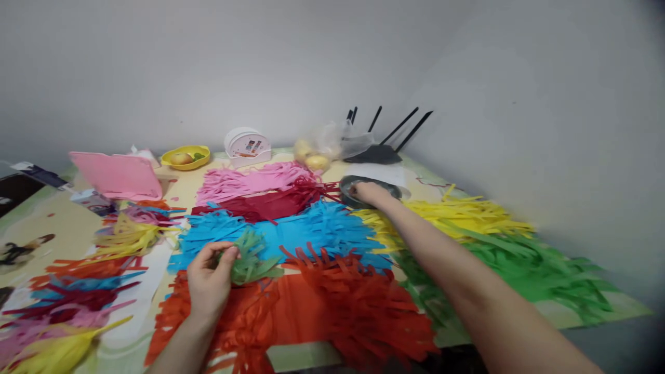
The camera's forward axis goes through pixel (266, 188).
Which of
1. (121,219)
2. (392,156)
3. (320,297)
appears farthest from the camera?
(392,156)

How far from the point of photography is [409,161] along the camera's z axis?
0.70 m

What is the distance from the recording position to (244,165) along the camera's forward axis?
0.67 meters

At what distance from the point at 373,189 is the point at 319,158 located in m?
0.22

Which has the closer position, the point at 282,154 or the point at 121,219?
the point at 121,219

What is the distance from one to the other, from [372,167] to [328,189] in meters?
0.22

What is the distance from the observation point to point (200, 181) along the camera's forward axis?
61.3cm

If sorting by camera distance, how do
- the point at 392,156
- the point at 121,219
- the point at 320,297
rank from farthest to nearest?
the point at 392,156
the point at 121,219
the point at 320,297

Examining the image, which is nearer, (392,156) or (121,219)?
(121,219)

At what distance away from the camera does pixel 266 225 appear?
1.423 ft

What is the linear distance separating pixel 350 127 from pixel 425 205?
379 mm

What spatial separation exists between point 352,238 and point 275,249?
18.8cm

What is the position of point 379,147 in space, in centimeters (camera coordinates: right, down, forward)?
(47.9, -22.9, 70.3)

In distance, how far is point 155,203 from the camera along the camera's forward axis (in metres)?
0.50

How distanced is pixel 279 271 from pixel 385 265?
0.763 feet

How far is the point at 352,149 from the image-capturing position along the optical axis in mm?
607

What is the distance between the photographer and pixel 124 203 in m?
0.53

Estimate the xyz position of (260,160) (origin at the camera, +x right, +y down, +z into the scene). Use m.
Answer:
(-0.027, -0.149, 0.677)

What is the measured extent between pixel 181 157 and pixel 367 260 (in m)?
0.72

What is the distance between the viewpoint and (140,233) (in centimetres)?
38.5

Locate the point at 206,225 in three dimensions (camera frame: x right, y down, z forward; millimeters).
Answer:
(-158, 129, 435)

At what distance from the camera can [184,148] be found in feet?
2.35
